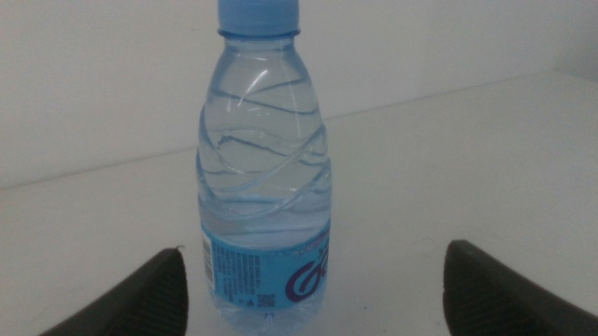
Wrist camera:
What distance lies between the bottle at pixel 266,187 and the tips of the gripper? Round it. -> Around 3 inches to the bottle at pixel 266,187.
